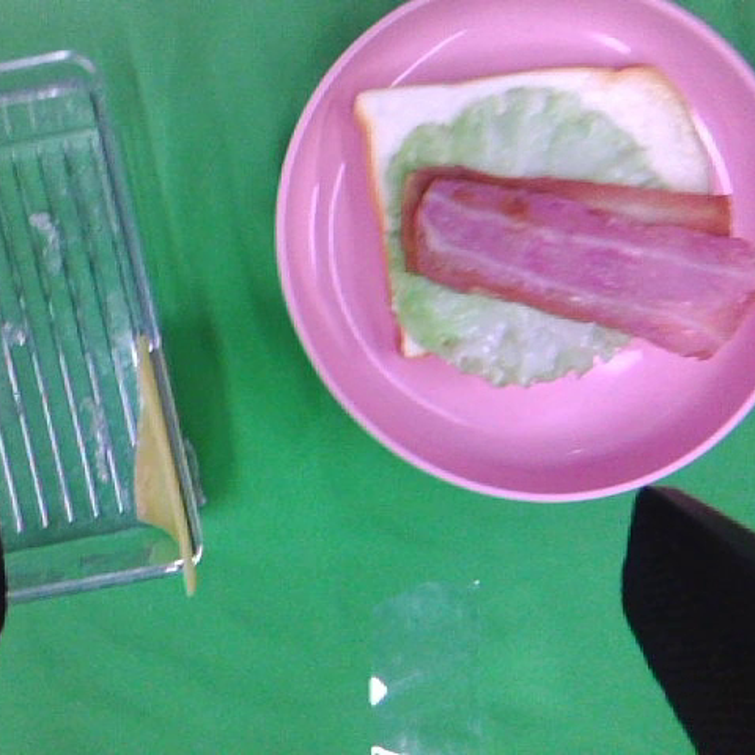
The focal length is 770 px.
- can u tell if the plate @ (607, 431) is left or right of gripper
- Right.
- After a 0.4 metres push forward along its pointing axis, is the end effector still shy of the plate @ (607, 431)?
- Nope.
